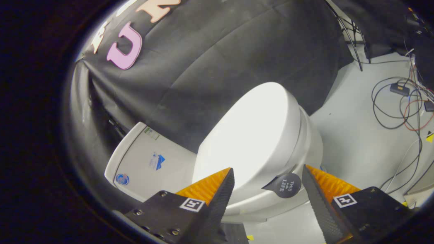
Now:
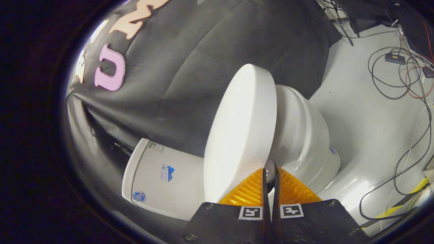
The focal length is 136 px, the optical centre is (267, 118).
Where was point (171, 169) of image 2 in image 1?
[161, 159]
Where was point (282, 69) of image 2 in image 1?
[290, 84]
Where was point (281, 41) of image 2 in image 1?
[295, 56]
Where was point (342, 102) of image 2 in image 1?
[339, 123]
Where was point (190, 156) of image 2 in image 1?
[183, 150]
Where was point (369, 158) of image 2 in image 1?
[354, 179]
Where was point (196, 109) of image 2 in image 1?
[198, 105]
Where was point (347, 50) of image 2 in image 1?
[355, 75]
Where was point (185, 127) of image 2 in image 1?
[183, 121]
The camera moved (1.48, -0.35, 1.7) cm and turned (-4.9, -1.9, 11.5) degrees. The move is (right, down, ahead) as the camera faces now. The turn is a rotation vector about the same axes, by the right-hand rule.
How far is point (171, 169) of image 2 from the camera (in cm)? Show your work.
Same point in image 1: (161, 159)
Lens distortion: too large to triangulate
Depth by eye ≈ 36.0 cm
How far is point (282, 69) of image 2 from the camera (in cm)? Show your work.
Same point in image 1: (290, 84)
Lens distortion: too large to triangulate
Depth by eye ≈ 62.9 cm
